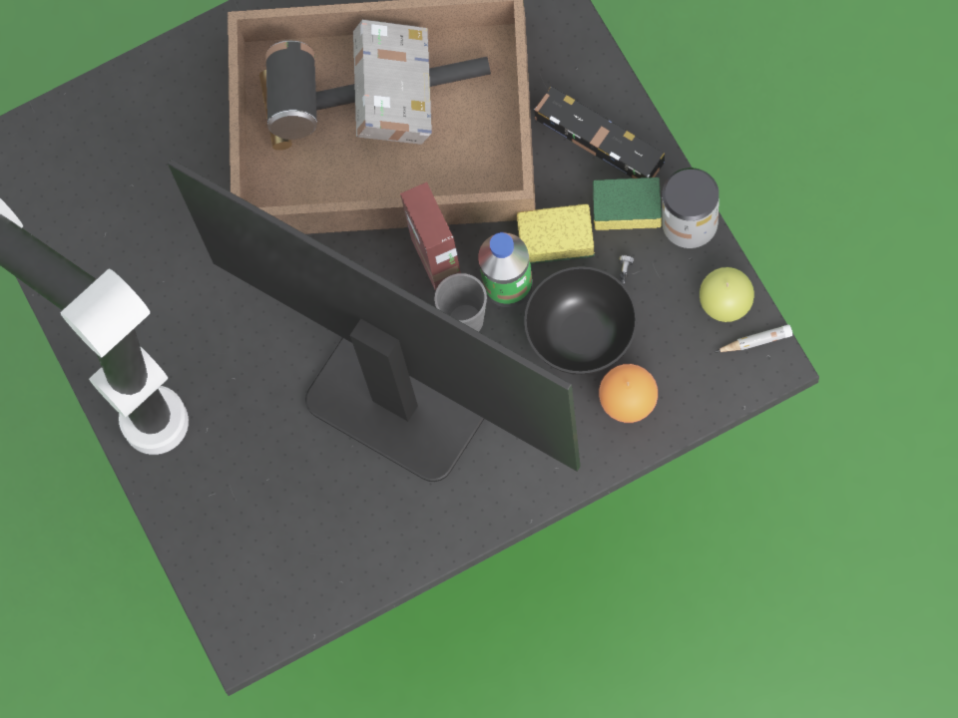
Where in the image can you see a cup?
[462, 299]

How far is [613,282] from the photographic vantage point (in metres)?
3.525

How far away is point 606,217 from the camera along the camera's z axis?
3565 mm

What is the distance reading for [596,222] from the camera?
3.574 metres

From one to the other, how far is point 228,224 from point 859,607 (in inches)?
54.90

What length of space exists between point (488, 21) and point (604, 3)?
34.21 inches

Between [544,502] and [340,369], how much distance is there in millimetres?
323

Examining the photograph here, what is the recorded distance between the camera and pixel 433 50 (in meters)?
3.696

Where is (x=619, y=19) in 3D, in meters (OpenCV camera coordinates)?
(0.235, -0.569, 4.514)

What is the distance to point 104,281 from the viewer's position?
9.681 ft

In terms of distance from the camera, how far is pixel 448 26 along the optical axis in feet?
12.137

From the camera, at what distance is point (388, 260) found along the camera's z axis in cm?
360.7

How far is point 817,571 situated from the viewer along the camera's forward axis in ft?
13.771

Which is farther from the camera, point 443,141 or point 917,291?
point 917,291

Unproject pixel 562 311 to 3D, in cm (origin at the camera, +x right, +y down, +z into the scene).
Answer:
(11.0, -6.3, 356.2)

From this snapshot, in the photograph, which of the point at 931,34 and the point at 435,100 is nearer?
the point at 435,100

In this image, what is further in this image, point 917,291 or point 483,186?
point 917,291

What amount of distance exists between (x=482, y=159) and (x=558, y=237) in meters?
0.169
